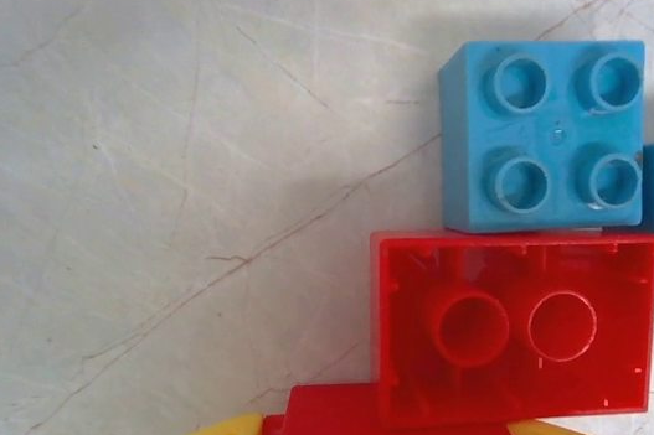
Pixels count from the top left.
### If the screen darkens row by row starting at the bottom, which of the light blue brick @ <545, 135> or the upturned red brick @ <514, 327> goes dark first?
The upturned red brick.

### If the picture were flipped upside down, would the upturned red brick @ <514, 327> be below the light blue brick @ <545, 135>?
No.

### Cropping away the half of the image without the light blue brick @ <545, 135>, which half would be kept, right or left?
Right.

